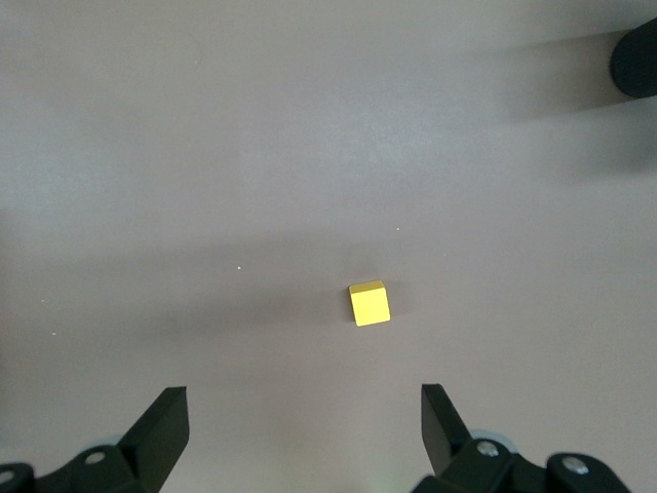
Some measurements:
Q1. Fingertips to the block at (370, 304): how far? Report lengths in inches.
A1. Straight-line range from the fingertips to the block at (370, 304): 16.0 inches.

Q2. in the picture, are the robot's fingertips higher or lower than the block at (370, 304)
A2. The robot's fingertips are lower in the picture.

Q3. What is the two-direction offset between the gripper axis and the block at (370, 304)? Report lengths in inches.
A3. The alignment correction needed for the block at (370, 304) in gripper coordinates is 2.7 inches to the right and 2.6 inches down.

